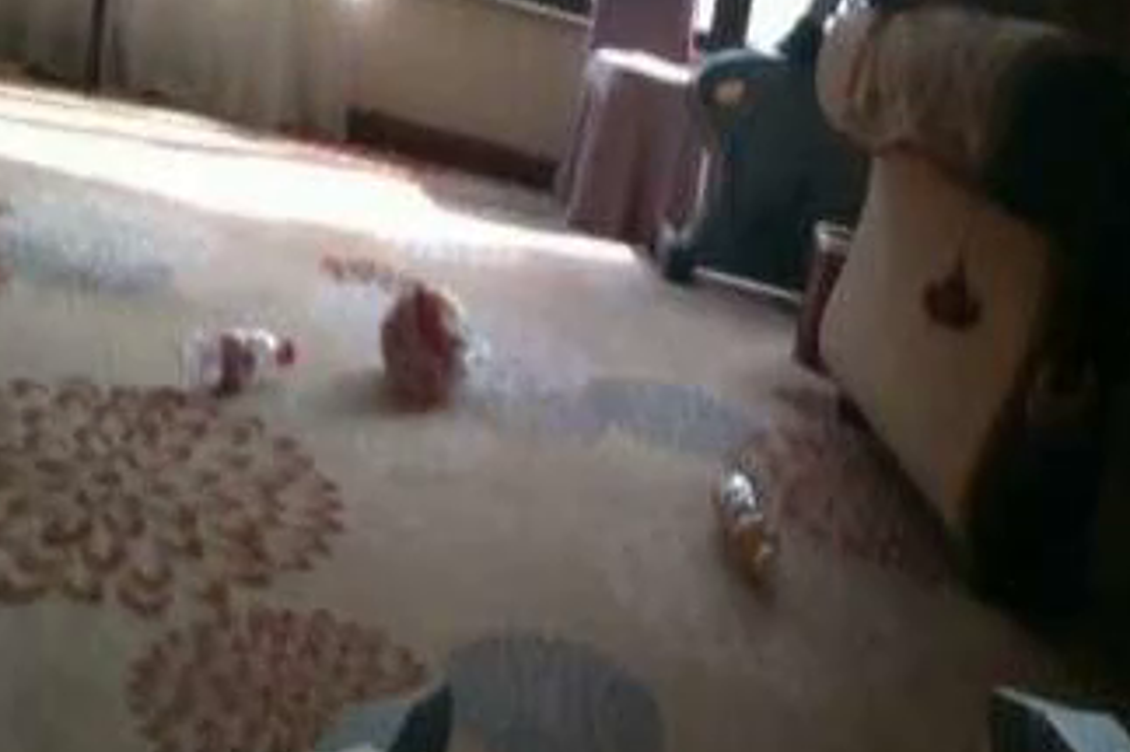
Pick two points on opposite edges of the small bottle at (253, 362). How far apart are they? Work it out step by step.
Real size: about 16.7 cm
Edges: (187, 362), (292, 362)
Size in the image = 292 - 187 = 105 px
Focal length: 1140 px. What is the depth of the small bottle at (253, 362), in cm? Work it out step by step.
Distance = focal length * real size / size in the image = 1140 * 16.7 / 105 = 181.3 cm
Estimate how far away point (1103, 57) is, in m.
1.630
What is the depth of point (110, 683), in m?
1.050
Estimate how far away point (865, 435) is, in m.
2.367
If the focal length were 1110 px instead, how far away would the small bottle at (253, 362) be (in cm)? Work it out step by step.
Distance = focal length * real size / size in the image = 1110 * 16.7 / 105 = 176.5 cm
